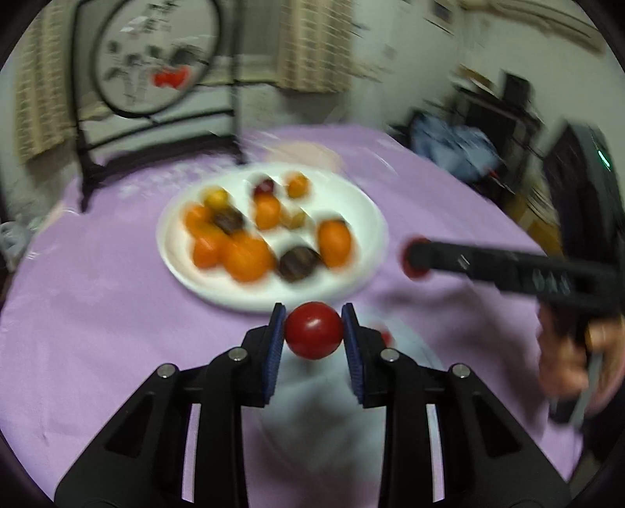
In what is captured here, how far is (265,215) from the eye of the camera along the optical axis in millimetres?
255

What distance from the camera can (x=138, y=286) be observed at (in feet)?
0.658

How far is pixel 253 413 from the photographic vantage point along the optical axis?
0.136 metres

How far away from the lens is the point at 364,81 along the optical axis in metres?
1.027

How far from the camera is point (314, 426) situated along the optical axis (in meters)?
0.134

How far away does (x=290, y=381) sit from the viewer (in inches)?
6.26

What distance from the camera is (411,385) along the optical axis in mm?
62

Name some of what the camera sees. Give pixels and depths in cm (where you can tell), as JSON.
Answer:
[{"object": "purple tablecloth", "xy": [98, 312]}, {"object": "red cherry tomato", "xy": [313, 330], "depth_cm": 10.1}, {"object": "black-framed round painting stand", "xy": [157, 59]}]

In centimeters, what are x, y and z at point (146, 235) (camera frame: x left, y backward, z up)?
(21.4, -25.6, 1.6)

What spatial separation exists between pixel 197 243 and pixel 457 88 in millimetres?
1657

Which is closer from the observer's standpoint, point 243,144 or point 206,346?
point 206,346

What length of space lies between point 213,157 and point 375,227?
364 millimetres

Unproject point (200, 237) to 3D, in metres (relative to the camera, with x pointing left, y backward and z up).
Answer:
(0.104, -0.206, 0.010)

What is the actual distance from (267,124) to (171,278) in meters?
1.009

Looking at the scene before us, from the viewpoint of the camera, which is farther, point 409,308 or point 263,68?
point 263,68

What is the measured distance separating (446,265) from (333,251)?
0.350ft

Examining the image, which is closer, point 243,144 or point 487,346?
point 487,346

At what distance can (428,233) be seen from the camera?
0.305 metres
